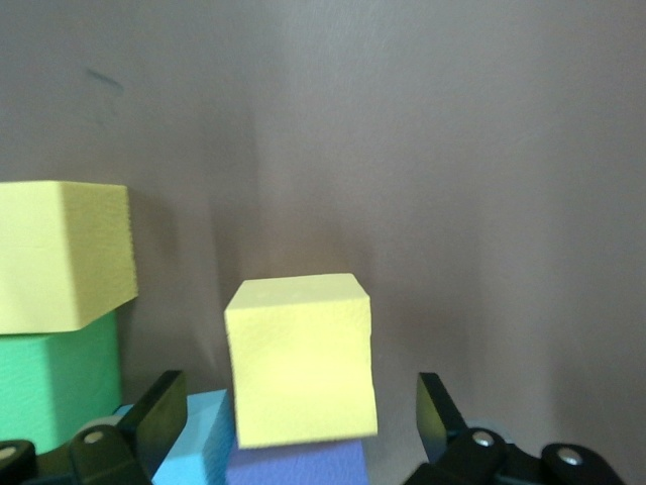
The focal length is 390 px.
Operator: Which way is the purple block at (335, 462), left or right of the gripper jaws? Format: JSON
Robot: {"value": "right"}
Operator: Aligning with the yellow block at (297, 330). Lateral correction? Vertical correction, in inches? A rough figure will do. Format: JSON Count right and up as positive.
Robot: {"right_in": 0, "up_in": 1}
